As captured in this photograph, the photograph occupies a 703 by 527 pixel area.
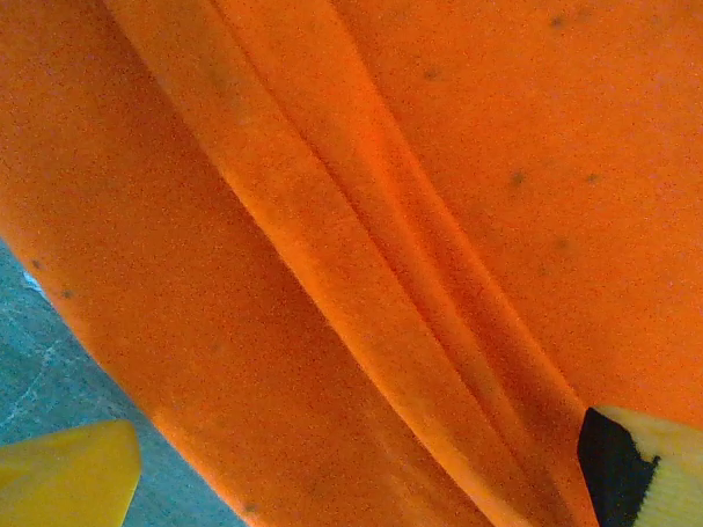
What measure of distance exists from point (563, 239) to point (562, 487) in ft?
0.194

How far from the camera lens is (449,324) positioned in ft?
0.320

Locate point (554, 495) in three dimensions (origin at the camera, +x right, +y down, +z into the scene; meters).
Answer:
(0.047, 0.054, 0.106)

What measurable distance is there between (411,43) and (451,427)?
0.080 m

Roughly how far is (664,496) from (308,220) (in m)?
0.074

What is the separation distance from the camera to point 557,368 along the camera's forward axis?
103 mm

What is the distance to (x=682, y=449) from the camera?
7.0 centimetres

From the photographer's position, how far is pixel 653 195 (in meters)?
0.095

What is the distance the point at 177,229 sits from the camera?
9.6 centimetres

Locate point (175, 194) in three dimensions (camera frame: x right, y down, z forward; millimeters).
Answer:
(-37, -14, 94)

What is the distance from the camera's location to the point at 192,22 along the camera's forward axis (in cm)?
8.2

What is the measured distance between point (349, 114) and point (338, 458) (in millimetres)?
77

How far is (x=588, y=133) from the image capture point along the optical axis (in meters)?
0.093

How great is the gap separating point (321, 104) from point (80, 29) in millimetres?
49

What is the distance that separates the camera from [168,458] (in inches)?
4.24

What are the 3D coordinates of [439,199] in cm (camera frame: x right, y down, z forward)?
(1.8, -1.3, 9.5)

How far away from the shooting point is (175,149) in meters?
0.093

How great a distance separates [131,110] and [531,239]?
0.087 metres
